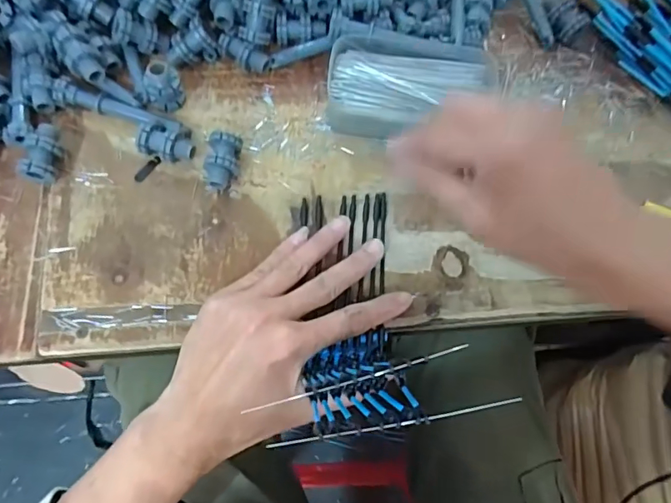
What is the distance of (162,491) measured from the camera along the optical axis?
26.9 cm

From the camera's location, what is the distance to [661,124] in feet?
1.268

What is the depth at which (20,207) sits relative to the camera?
331 millimetres

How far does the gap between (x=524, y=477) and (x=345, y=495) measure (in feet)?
2.354

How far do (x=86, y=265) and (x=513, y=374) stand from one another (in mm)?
341

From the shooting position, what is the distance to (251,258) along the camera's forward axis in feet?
1.082

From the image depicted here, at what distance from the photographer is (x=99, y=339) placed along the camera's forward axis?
0.310 m

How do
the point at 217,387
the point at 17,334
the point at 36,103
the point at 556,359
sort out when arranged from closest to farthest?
the point at 217,387 < the point at 17,334 < the point at 36,103 < the point at 556,359

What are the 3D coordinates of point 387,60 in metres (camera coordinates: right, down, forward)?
(0.038, -0.140, 0.353)

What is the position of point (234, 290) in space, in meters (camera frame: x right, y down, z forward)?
(-0.063, 0.024, 0.300)

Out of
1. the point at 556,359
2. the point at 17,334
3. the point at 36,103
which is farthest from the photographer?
the point at 556,359

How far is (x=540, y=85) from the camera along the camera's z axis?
1.274 feet

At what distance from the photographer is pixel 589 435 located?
87.4cm

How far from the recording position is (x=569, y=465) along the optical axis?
0.908 meters

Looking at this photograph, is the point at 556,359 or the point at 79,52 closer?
the point at 79,52

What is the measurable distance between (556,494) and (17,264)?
44.9cm

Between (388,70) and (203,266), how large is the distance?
0.635ft

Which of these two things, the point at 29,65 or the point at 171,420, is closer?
the point at 171,420

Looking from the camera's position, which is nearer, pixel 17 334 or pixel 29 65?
pixel 17 334

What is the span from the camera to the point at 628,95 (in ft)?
1.288

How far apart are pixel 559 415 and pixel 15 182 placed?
0.965 metres

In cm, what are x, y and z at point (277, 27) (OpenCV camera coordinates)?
(-4.4, -17.0, 36.5)

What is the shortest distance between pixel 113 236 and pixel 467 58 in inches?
11.19
